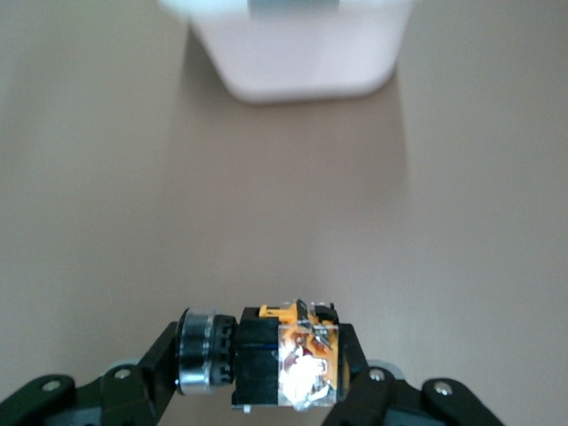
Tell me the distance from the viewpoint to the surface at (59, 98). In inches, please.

~16.6 inches

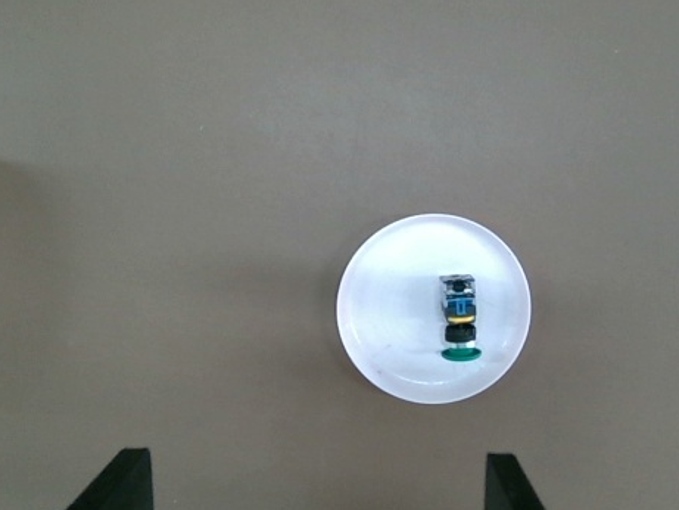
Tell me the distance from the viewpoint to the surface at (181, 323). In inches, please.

~22.8 inches

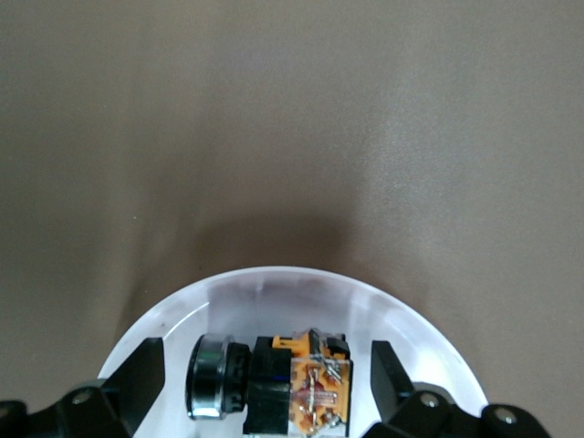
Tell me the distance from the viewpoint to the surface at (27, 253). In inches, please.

~6.8 inches

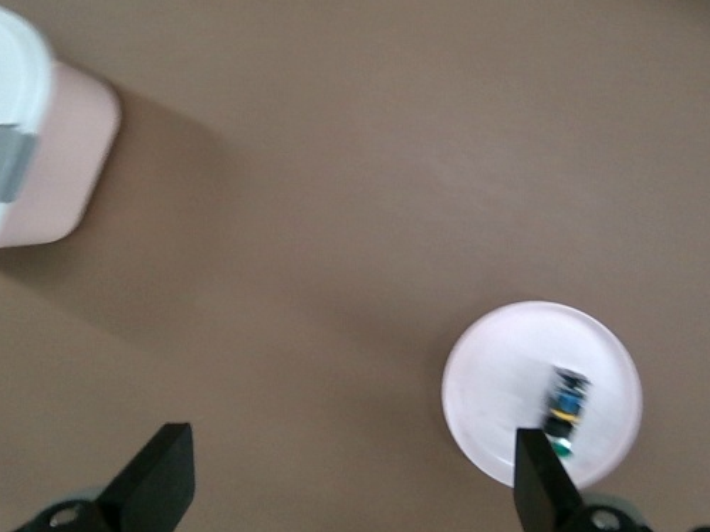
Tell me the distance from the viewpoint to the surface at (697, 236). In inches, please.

~19.8 inches

